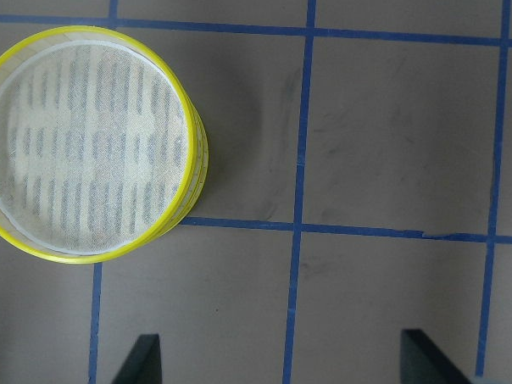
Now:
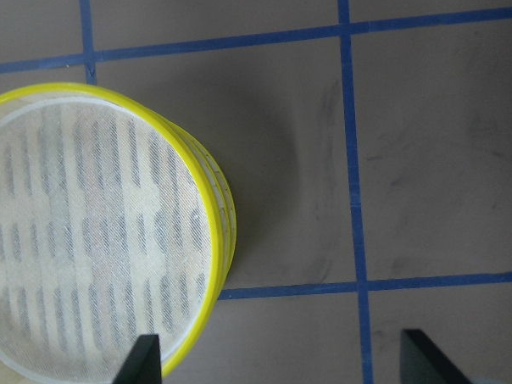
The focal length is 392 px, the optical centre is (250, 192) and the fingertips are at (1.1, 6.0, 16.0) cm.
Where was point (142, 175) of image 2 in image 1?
[144, 105]
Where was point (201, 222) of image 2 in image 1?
[182, 146]
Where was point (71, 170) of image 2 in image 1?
[91, 95]
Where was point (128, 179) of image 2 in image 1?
[133, 107]
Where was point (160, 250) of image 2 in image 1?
[149, 162]
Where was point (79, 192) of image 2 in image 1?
[94, 111]
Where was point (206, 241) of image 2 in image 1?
[184, 160]
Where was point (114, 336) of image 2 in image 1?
[104, 221]
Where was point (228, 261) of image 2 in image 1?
[197, 182]
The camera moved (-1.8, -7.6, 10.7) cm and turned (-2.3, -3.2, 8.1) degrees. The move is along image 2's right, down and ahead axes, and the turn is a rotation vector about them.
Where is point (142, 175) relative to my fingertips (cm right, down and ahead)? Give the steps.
In image 1: (144, 105)
Lens distortion: small
Without the rotation = (144, 105) rotated by (2.3, 3.2, -8.1) degrees = (154, 104)
Parallax in y = 104 − 175 = -71 px
Pixels from centre = 104 − 192 = -88 px
Depth = (focal length × move down − pixels from centre × move ahead) ÷ parallax = (392 × (-7.6) − (-88) × 10.7) ÷ (-71) = (-2979.2 − (-941.6)) ÷ (-71) = -2037.6 ÷ (-71) = 28.7 cm
Right of the camera = (x − centre x) × depth ÷ focal length = (142 − 250) × 28.7 ÷ 392 = -7.9 cm
Down from the camera = (y − centre y) × depth ÷ focal length = (175 − 192) × 28.7 ÷ 392 = -1.2 cm
Offset = (right, down, depth) − fingertips = (-7.9, -1.2, 28.7) − (1.1, 6.0, 16.0) = (-9.0, -7.2, 12.7) cm
Would the fingertips close on that exact spot? no
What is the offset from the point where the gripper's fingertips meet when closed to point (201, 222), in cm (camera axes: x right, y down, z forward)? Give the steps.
In image 1: (182, 146)
Lens distortion: small
Without the rotation = (182, 146) rotated by (2.3, 3.2, -8.1) degrees = (197, 139)
Parallax in y = 139 − 222 = -83 px
Pixels from centre = 139 − 192 = -53 px
Depth = (focal length × move down − pixels from centre × move ahead) ÷ parallax = (392 × (-7.6) − (-53) × 10.7) ÷ (-83) = (-2979.2 − (-567.1)) ÷ (-83) = -2412.1 ÷ (-83) = 29.1 cm
Right of the camera = (x − centre x) × depth ÷ focal length = (201 − 250) × 29.1 ÷ 392 = -3.6 cm
Down from the camera = (y − centre y) × depth ÷ focal length = (222 − 192) × 29.1 ÷ 392 = 2.2 cm
Offset = (right, down, depth) − fingertips = (-3.6, 2.2, 29.1) − (1.1, 6.0, 16.0) = (-4.7, -3.8, 13.1) cm
Would the fingertips close on that exact spot? no
